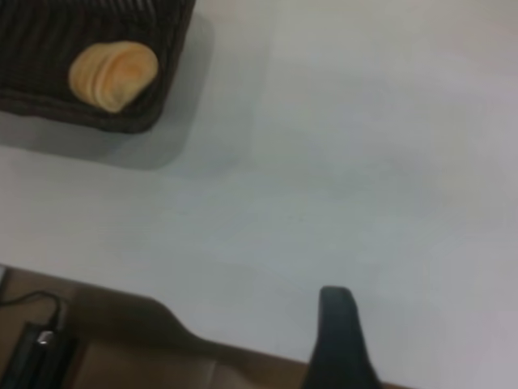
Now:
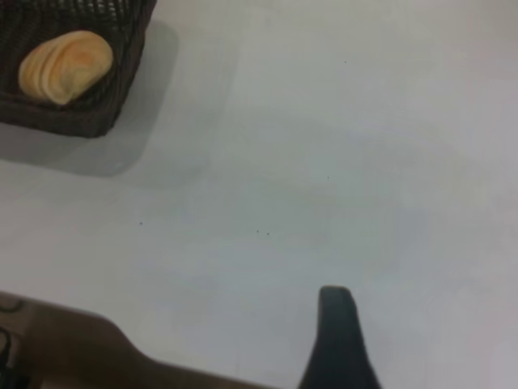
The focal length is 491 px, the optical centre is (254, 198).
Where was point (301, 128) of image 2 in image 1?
[333, 119]
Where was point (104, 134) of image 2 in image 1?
[149, 129]
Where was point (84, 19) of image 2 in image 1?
[125, 16]
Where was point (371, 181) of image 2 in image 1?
[401, 171]
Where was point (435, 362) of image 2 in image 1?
[458, 343]
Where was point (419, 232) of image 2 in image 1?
[447, 220]
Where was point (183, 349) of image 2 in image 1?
[227, 329]
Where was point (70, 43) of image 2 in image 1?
[119, 55]
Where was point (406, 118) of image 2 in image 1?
[437, 107]
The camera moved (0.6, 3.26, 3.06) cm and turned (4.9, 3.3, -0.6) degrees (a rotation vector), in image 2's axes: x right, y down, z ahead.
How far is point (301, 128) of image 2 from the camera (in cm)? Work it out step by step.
Match in image 1: (333, 119)
Lens distortion: small
Without the rotation = (333, 119) rotated by (-4.9, -3.3, 0.6) degrees = (304, 163)
Disparity in y = 163 − 128 = 35 px
Pixels from centre = 163 − 198 = -35 px
Depth = (focal length × move down − pixels from centre × move ahead) / disparity = (491 × 3.26 − (-35) × 3.06) / 35 = (1600.66 − (-107.1)) / 35 = 1707.76 / 35 = 48.8 cm
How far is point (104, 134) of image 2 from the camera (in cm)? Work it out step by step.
Match in image 1: (149, 129)
Lens distortion: small
Without the rotation = (149, 129) rotated by (-4.9, -3.3, 0.6) degrees = (121, 170)
Disparity in y = 170 − 134 = 36 px
Pixels from centre = 170 − 198 = -28 px
Depth = (focal length × move down − pixels from centre × move ahead) / disparity = (491 × 3.26 − (-28) × 3.06) / 36 = (1600.66 − (-85.68)) / 36 = 1686.34 / 36 = 46.8 cm
